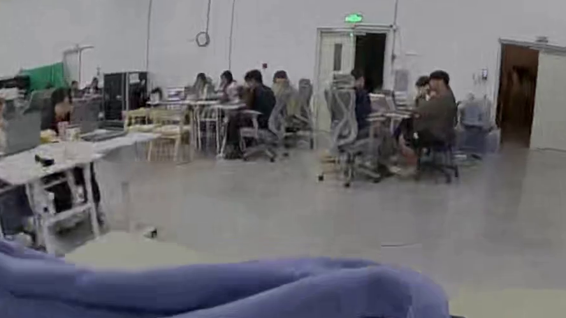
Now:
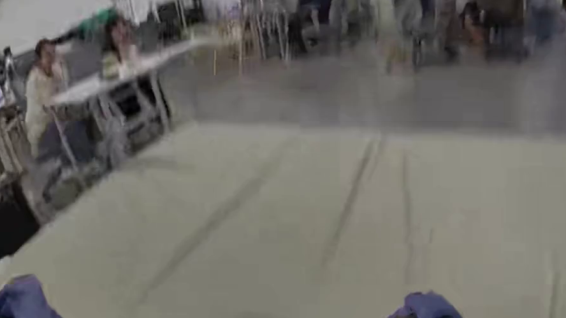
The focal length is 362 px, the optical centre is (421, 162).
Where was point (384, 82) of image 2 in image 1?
[317, 194]
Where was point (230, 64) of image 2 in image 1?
[165, 152]
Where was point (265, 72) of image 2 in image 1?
[199, 168]
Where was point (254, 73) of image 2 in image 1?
[189, 167]
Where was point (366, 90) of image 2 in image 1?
[297, 205]
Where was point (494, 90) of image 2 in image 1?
[423, 213]
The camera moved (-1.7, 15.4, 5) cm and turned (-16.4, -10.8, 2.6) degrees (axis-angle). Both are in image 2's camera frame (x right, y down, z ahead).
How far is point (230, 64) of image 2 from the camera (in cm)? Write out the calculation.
Match in image 1: (165, 152)
Lens distortion: too large to triangulate
Depth by eye ≈ 469.8 cm
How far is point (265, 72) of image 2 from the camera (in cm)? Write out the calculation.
Match in image 1: (199, 168)
Lens distortion: too large to triangulate
Depth by eye ≈ 418.1 cm
